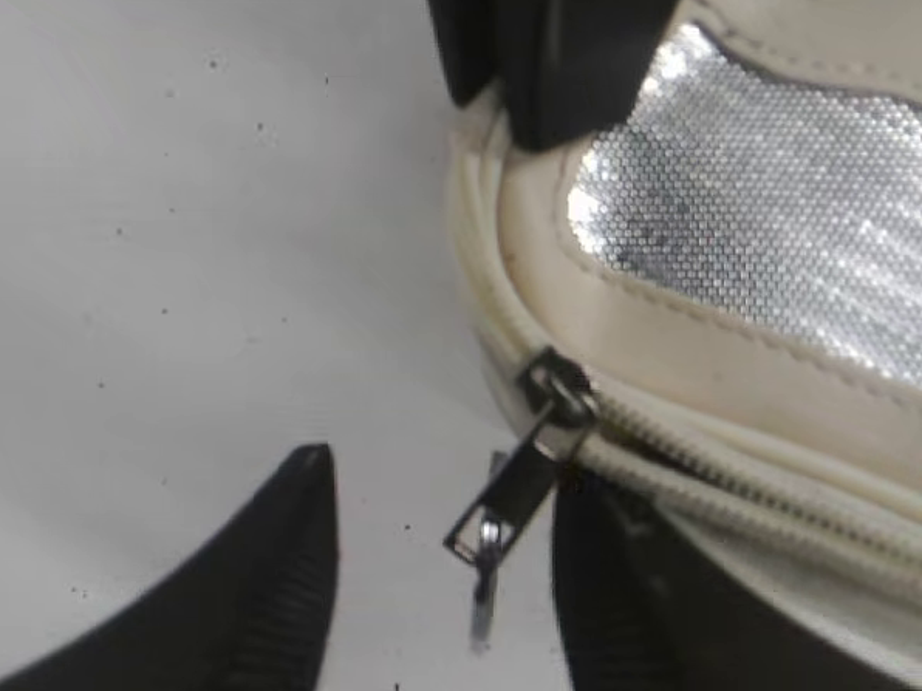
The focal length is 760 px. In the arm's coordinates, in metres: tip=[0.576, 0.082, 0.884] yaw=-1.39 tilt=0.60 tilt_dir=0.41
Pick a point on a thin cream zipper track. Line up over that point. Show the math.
Thin cream zipper track: at (789, 512)
Where the gripper would land: (495, 490)
Offset right in the image ≈ 0.045 m
Offset up in the image ≈ 0.004 m
Image right, in the arm's axes = (cos(yaw), sin(yaw)) = (cos(-1.39), sin(-1.39)) = (0.180, -0.984)
Image up, in the arm's axes = (-sin(yaw), cos(yaw)) = (0.984, 0.180)
Move = offset right · image right + offset up · image up = 0.045 · (0.180, -0.984) + 0.004 · (0.984, 0.180) = (0.012, -0.044) m
Target = tip + move = (0.576, 0.082) + (0.012, -0.044) = (0.588, 0.038) m
Length of the move = √(0.012² + (-0.044)²) = 0.046 m
Lined up before moving (within 0.02 m)? 0.046 ≥ 0.02, so no
